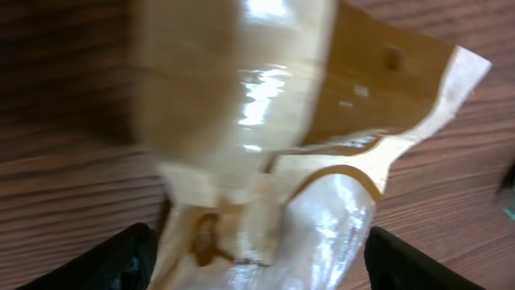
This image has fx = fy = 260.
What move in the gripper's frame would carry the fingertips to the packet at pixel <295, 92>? 0.018 m right, 0.041 m up, 0.048 m forward
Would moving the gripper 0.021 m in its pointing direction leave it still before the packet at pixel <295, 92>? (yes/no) yes
